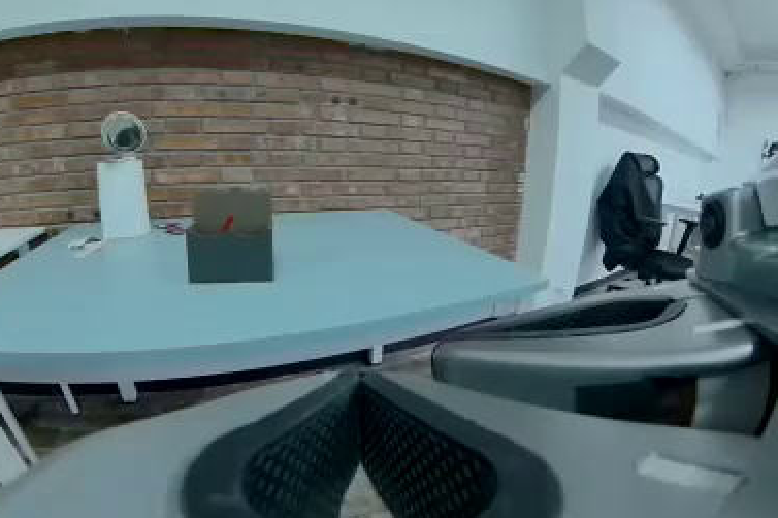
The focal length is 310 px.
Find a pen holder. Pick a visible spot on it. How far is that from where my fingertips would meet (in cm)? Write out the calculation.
Where the fingertips would meet: at (372, 369), depth ≈ 11.0 cm
Pen holder: at (228, 246), depth ≈ 52.2 cm
Ahead = object depth − fingertip depth = 52.2 − 11.0 = 41.2 cm
Right of the fingertips ≈ -22.2 cm
Down from the fingertips ≈ -1.7 cm
Distance = √(ahead² + right² + down²) = √(41.2² + (-22.2)² + (-1.7)²) = 46.8 cm
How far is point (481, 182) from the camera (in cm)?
143.9
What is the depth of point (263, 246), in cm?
53.4
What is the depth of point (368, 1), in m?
0.938
